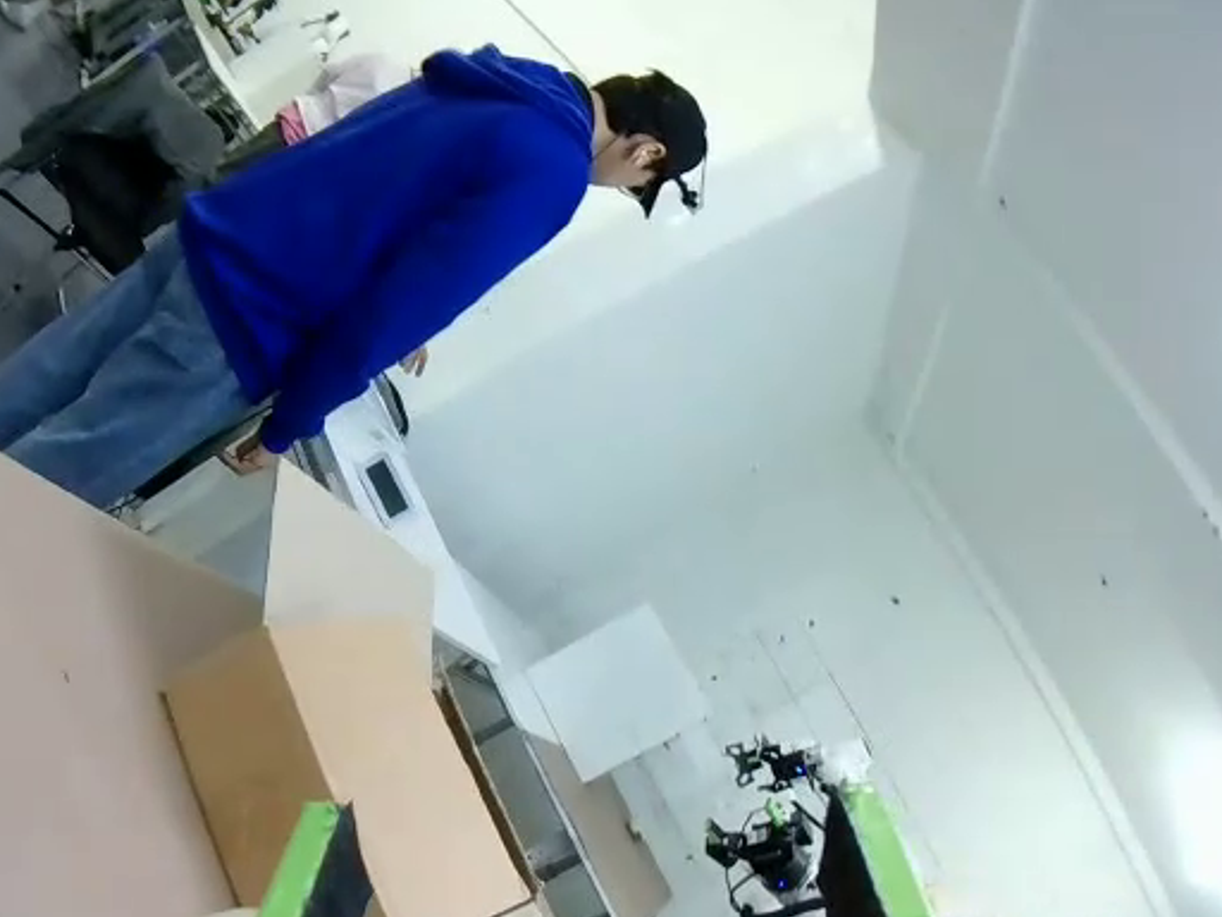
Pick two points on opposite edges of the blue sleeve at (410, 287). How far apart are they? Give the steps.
Real size ≈ 12.2 cm
Opposite edges: (389, 262), (443, 326)
Size in pixels = √((443 − 389)² + (326 − 262)²) = 84 px
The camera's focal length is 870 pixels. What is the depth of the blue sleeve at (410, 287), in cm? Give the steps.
Distance = focal length × real size ÷ size in pixels = 870 × 12.2 ÷ 84 = 126.4 cm
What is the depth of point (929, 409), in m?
2.937
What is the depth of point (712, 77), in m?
2.242
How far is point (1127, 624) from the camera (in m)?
2.354
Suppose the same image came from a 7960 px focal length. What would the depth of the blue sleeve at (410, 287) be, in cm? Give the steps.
Distance = focal length × real size ÷ size in pixels = 7960 × 12.2 ÷ 84 = 1156.1 cm
